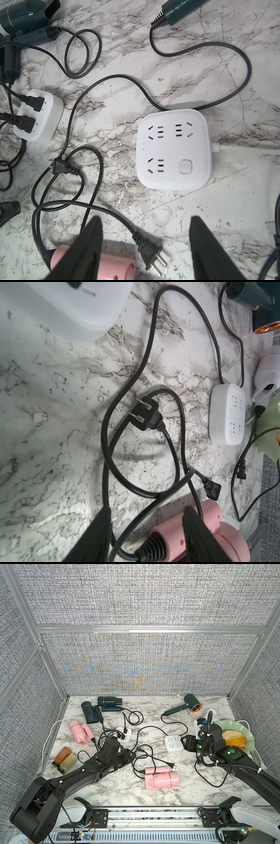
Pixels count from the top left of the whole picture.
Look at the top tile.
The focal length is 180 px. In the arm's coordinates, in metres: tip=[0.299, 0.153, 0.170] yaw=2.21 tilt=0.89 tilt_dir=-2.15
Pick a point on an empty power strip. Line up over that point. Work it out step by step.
Empty power strip: at (174, 149)
Going straight down, the gripper lands at: (195, 210)
Gap right in the picture: about -0.016 m
Gap up in the picture: about 0.069 m
Picture right, in the arm's axes = (cos(yaw), sin(yaw)) = (cos(2.21), sin(2.21)) = (-0.597, 0.803)
Picture up, in the arm's axes = (-sin(yaw), cos(yaw)) = (-0.803, -0.597)
Move = gap right * picture right + gap up * picture up = -0.016 * (-0.597, 0.803) + 0.069 * (-0.803, -0.597) = (-0.046, -0.054) m
New position = tip + move = (0.299, 0.153) + (-0.046, -0.054) = (0.253, 0.099) m
Length of the move = sqrt((-0.046)^2 + (-0.054)^2) = 0.071 m
Already lined up (within 0.02 m)? 0.071 >= 0.02, so no
